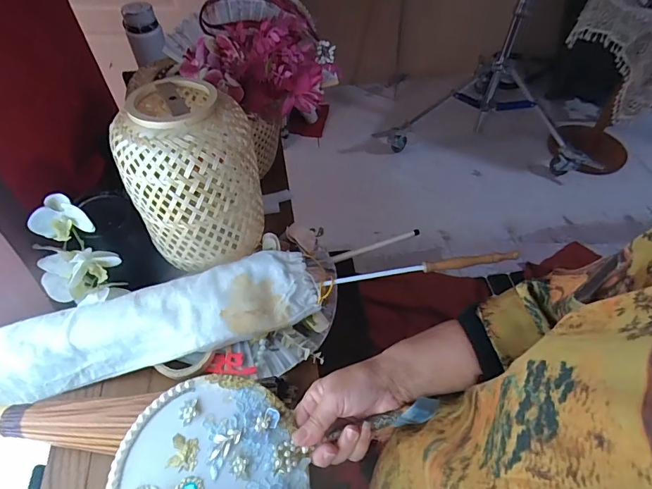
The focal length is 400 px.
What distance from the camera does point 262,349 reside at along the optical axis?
0.645m

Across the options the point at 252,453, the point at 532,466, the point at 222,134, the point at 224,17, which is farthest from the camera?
the point at 224,17

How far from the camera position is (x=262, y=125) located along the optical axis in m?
0.776

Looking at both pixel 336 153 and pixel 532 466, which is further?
pixel 336 153

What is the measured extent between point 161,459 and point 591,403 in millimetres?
401

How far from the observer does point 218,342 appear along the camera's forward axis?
2.008 ft

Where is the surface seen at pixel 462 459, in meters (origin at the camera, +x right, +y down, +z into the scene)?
(0.100, 0.156, 0.294)

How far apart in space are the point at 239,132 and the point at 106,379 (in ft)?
1.424

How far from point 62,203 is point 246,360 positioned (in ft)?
1.182

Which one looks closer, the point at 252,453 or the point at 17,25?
the point at 252,453

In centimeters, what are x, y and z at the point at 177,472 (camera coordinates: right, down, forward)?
(-15.2, 23.3, 41.3)

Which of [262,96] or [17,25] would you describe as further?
[17,25]

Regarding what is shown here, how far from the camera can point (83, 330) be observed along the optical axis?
1.970 ft

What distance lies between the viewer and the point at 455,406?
41.4cm

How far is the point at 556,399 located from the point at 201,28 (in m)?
0.795

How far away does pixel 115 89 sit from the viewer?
1767 mm

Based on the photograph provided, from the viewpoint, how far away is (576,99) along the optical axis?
243.3 cm

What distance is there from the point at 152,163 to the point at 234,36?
34.9 centimetres

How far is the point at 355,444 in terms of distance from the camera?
0.402m

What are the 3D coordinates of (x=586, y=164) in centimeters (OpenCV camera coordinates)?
(134.2, -41.2, 208.0)

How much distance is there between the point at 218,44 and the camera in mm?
752

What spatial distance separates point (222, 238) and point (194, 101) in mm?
230

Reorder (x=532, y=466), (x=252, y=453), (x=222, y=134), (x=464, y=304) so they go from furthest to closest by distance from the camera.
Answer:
(x=464, y=304), (x=222, y=134), (x=252, y=453), (x=532, y=466)
